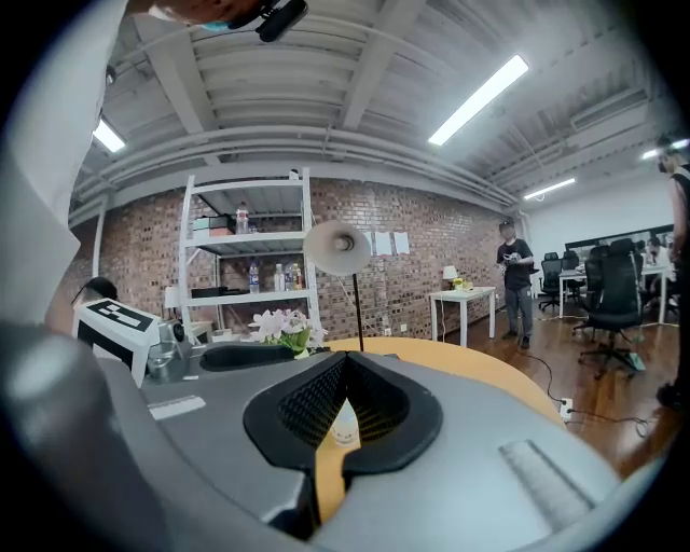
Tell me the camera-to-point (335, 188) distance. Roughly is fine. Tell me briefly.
Somewhere near 6 ft.
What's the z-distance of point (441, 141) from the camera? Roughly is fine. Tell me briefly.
About 4 ft from the camera.
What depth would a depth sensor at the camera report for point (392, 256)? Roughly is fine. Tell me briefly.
I'd estimate 7 ft.
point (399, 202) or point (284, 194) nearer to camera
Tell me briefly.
Pretty sure it's point (284, 194).
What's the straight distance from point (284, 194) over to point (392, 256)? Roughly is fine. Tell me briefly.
Best guess: 5 ft.
